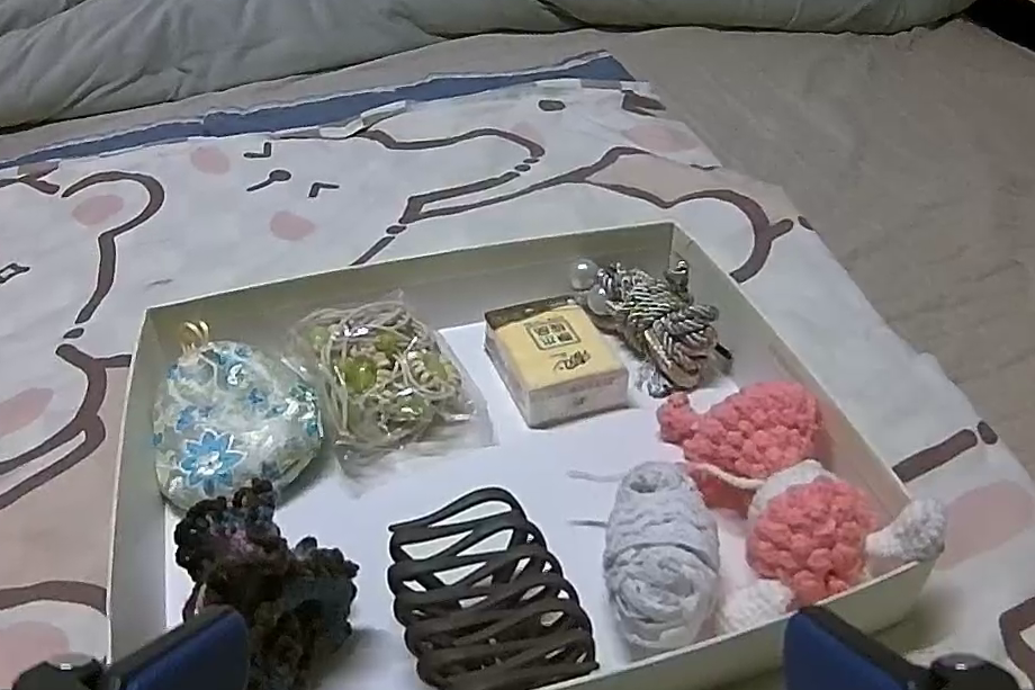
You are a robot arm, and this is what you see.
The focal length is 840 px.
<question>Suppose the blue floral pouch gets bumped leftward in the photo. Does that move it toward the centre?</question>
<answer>no</answer>
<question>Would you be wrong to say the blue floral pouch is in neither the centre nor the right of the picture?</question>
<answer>no</answer>
